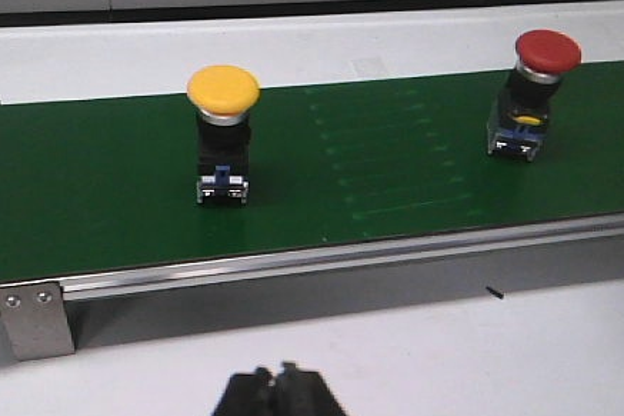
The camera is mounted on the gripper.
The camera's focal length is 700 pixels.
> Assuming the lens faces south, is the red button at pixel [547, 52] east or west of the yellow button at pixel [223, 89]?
west
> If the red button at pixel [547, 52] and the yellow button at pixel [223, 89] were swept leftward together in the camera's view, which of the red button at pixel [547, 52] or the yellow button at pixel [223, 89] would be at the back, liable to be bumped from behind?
the red button
